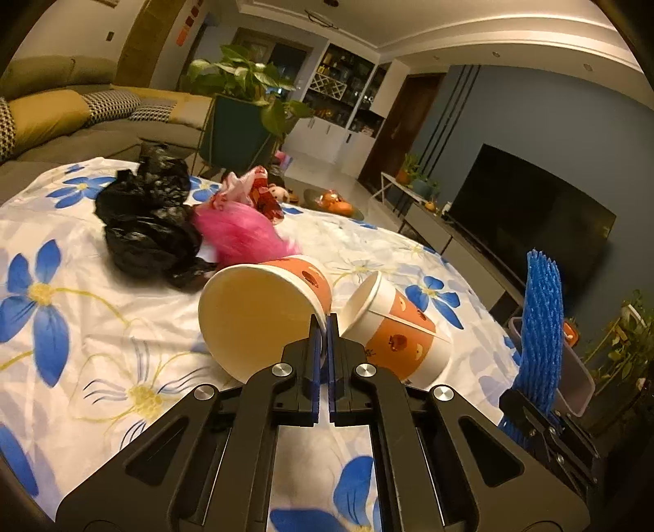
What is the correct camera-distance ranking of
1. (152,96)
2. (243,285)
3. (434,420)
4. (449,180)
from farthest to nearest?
(449,180) > (152,96) > (243,285) > (434,420)

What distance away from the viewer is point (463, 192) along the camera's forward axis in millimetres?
1997

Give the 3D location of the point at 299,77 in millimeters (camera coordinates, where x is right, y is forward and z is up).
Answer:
(-481, 3743, 3436)

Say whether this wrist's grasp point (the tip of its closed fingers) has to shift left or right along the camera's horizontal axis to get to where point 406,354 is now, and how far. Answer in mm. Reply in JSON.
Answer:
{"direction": "right", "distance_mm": 50}

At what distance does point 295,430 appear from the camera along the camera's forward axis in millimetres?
124

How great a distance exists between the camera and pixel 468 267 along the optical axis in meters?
1.60

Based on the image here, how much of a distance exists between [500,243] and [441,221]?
63.4 centimetres

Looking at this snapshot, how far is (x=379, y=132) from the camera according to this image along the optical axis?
4.01m

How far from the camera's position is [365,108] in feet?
12.93

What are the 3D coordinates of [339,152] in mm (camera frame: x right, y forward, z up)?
(269, 4493, 2091)

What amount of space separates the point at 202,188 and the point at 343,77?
16.052 ft

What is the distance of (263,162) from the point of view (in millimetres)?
529

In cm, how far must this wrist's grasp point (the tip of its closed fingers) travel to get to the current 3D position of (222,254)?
9.6

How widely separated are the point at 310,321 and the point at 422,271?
10.02 inches

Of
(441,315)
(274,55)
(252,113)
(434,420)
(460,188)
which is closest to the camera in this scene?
(434,420)

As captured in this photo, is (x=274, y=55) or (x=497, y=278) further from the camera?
(x=274, y=55)

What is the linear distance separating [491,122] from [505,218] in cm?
117.8

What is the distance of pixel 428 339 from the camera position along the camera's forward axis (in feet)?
0.48

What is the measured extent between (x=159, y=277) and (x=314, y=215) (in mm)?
294

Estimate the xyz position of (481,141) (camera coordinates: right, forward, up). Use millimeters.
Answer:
(1614, 1982, 1237)

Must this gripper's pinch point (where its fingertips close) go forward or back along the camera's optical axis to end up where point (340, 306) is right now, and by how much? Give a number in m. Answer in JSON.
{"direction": "forward", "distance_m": 0.093}

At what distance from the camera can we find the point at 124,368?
10.1 cm

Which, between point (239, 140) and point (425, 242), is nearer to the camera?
point (239, 140)

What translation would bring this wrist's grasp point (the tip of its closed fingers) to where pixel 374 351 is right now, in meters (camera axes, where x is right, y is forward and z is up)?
(0.029, 0.006, -0.017)

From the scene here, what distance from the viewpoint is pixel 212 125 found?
431mm

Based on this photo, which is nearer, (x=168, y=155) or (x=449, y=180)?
(x=168, y=155)

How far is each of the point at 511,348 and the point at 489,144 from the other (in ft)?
8.12
